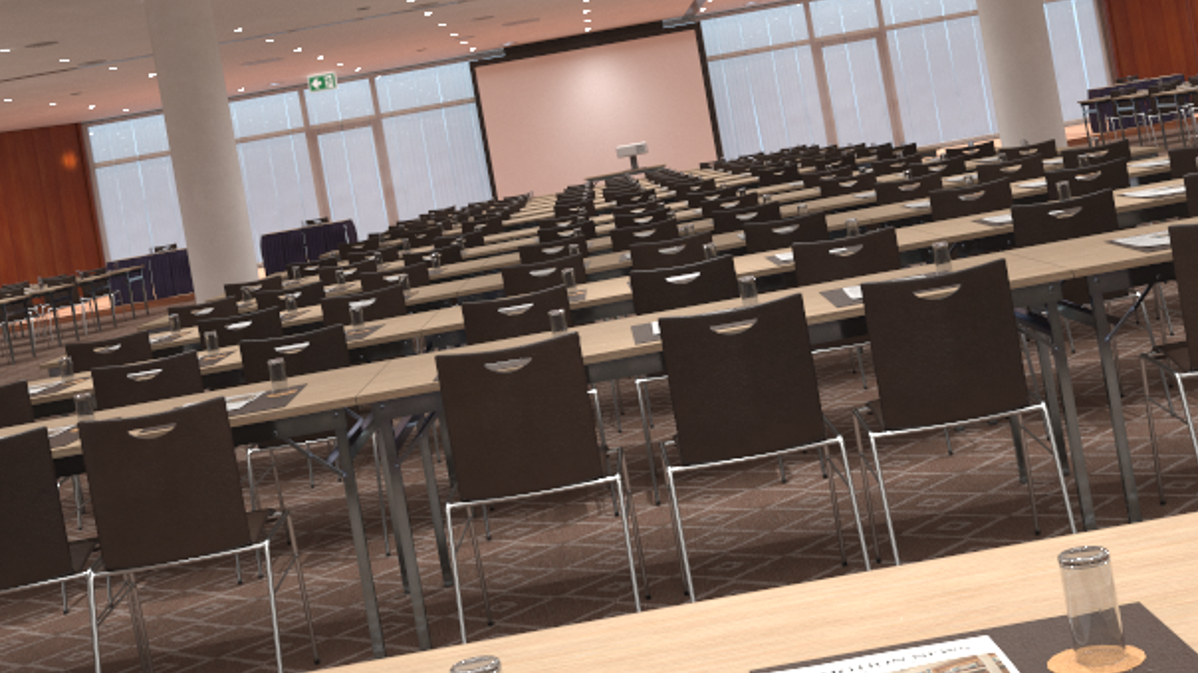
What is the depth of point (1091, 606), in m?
1.84
